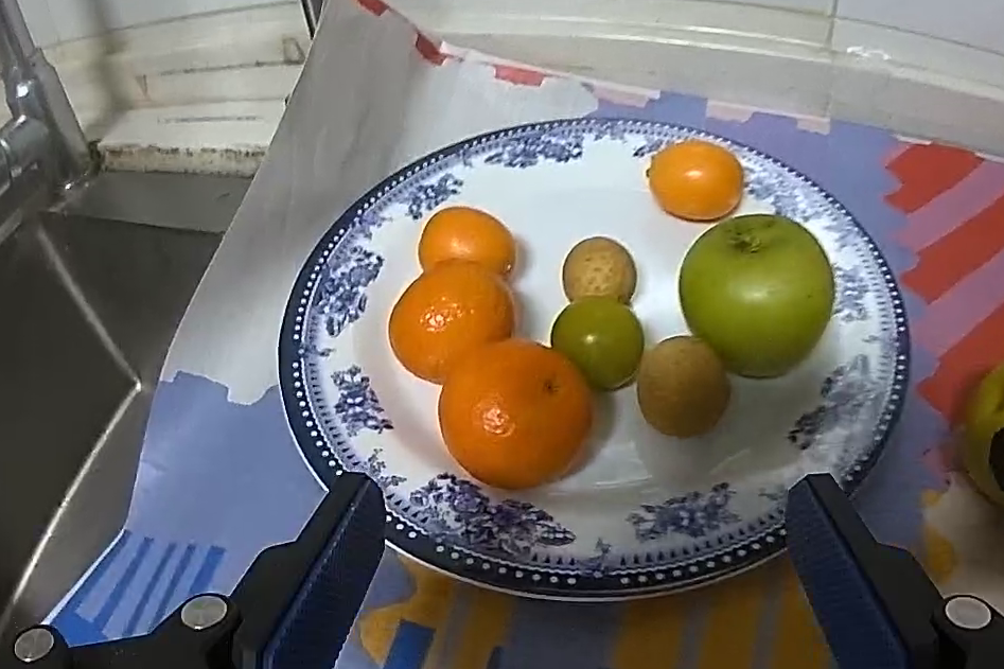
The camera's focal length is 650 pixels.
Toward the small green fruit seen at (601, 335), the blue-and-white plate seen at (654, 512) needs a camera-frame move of 0.014 m to the left, 0.046 m up and 0.024 m forward.
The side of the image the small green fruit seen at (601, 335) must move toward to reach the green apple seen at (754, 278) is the right.
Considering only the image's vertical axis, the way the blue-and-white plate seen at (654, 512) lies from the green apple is down.
